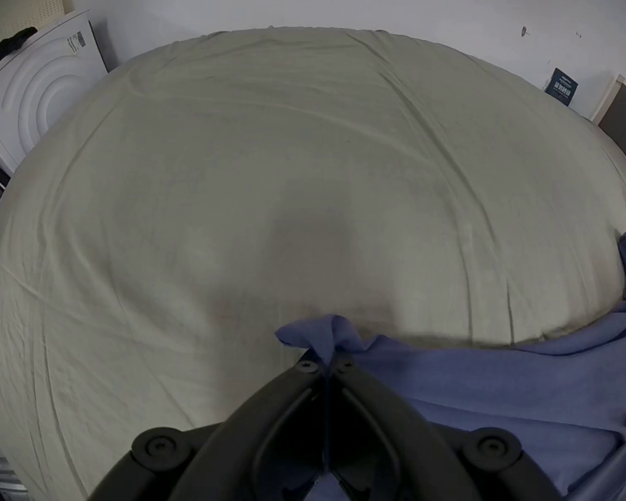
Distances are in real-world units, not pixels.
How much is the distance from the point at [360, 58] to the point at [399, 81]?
The direct distance between the point at [360, 58] and the point at [399, 81] works out to 4.1 inches.
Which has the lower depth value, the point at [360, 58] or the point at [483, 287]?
Of the point at [360, 58] and the point at [483, 287], the lower depth value goes to the point at [483, 287].
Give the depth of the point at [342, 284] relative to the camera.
The camera is separated from the point at [342, 284] by 5.2 inches.
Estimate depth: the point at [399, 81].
The camera sees the point at [399, 81] at a depth of 10.2 inches.
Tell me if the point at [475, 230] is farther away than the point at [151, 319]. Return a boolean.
true
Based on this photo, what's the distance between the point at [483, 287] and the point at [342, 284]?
The real-world distance between the point at [483, 287] and the point at [342, 284] is approximately 3.8 inches.
